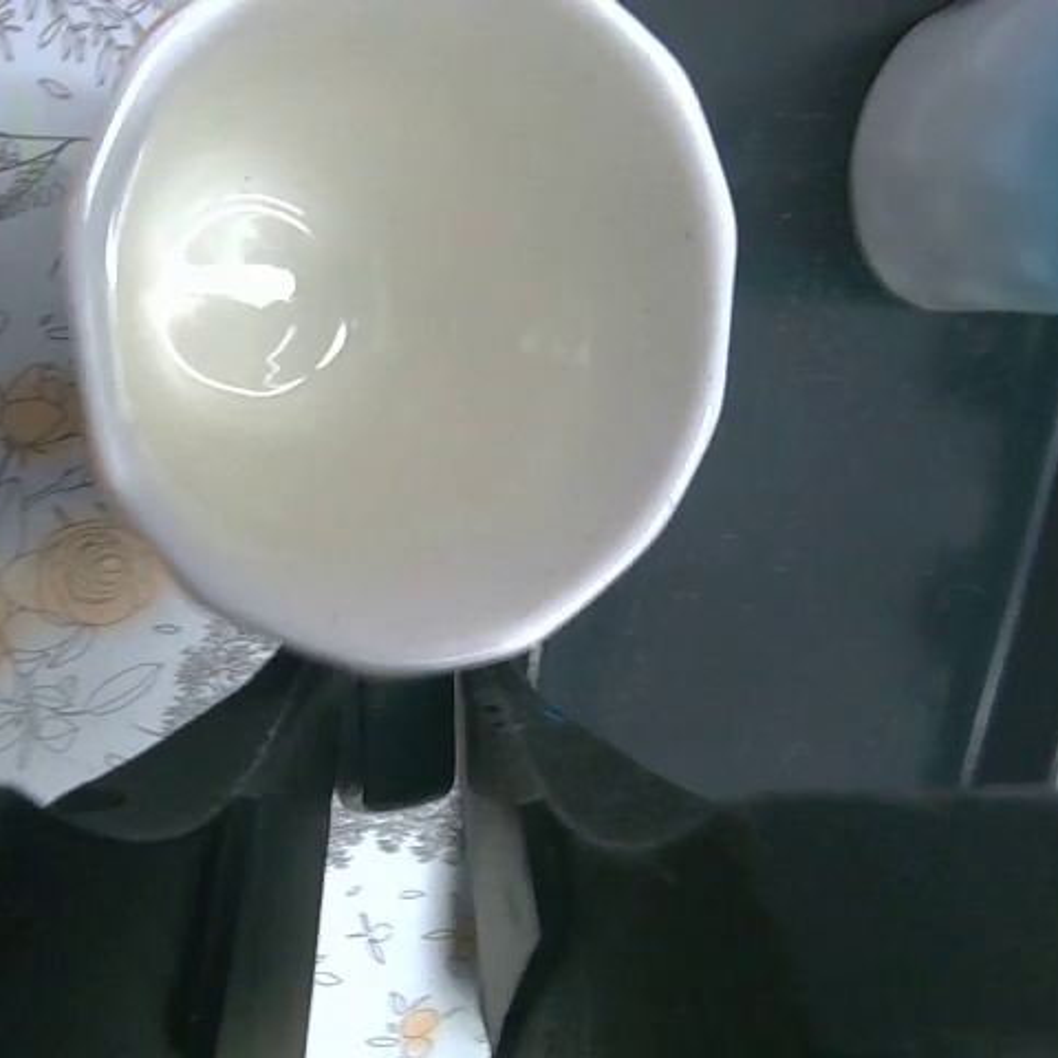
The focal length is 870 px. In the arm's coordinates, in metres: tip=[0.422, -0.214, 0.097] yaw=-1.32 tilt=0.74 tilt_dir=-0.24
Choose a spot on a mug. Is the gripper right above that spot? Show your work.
Mug: pixel (400, 252)
Spot straight below the gripper: (280, 543)
Gap right in the image ≈ 0.001 m
Gap up in the image ≈ 0.064 m
Image right, in the arm's axes = (cos(yaw), sin(yaw)) = (cos(-1.32), sin(-1.32)) = (0.248, -0.969)
Image up, in the arm's axes = (-sin(yaw), cos(yaw)) = (0.969, 0.248)
Move = gap right · image right + gap up · image up = 0.001 · (0.248, -0.969) + 0.064 · (0.969, 0.248) = (0.062, 0.015) m
Target = tip + move = (0.422, -0.214) + (0.062, 0.015) = (0.484, -0.199) m
Distance to move = √(0.062² + 0.015²) = 0.064 m
Lined up (within 0.02 m)? 0.064 ≥ 0.02, so no
